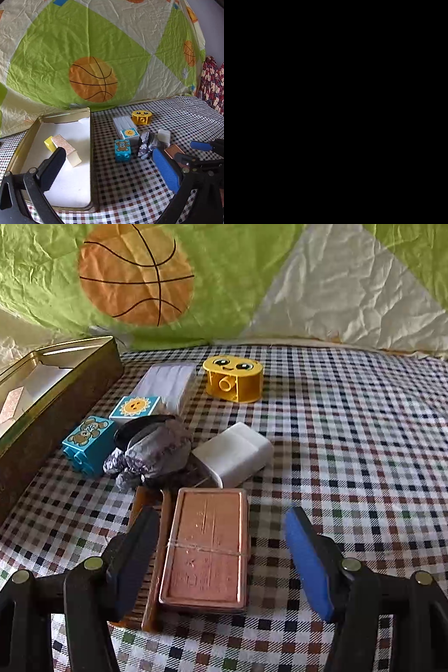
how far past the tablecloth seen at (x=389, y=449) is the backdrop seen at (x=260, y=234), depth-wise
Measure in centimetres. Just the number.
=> 3.3
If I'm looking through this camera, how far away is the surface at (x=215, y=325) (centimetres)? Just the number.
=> 31.3
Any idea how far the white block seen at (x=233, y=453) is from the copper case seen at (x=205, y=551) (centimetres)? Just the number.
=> 7.0
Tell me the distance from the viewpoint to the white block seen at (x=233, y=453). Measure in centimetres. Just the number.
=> 17.5
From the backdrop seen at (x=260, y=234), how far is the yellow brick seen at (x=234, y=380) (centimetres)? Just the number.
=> 18.3
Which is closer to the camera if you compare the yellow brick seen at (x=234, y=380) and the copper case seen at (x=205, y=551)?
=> copper case
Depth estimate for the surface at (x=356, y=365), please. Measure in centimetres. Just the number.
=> 29.4
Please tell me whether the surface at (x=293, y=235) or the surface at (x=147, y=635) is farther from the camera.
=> surface at (x=293, y=235)
